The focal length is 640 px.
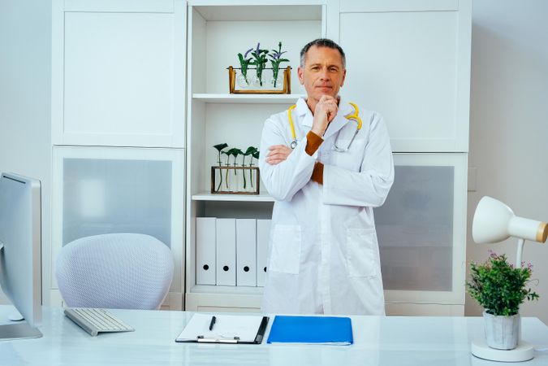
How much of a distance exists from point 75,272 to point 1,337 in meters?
0.74

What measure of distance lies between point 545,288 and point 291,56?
1860mm

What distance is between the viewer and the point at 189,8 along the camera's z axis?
306cm

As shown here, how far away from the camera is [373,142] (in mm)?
2621

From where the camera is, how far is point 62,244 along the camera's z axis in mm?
3166

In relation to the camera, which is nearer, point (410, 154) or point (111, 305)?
point (111, 305)

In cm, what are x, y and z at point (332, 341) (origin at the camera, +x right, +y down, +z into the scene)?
(16, 43, 173)

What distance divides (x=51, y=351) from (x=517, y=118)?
2.67 meters

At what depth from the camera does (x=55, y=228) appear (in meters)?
3.17

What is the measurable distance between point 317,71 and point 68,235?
149 cm

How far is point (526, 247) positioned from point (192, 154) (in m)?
1.86

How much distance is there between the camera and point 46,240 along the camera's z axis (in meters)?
3.69

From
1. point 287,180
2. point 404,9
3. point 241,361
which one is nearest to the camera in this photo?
point 241,361

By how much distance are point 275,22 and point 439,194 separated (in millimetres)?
1264

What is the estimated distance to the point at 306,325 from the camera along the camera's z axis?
6.18 feet

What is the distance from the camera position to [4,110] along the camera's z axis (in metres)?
3.62

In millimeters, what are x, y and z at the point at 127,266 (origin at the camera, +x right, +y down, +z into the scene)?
(-588, 335, 2574)

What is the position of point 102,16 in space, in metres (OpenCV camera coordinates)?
(-0.83, -0.80, 3.09)

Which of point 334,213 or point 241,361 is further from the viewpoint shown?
point 334,213

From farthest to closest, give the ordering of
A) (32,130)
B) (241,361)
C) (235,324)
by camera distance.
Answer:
(32,130), (235,324), (241,361)

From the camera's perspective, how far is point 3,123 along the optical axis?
3619mm

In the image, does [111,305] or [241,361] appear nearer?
[241,361]

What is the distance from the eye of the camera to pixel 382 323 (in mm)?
1930
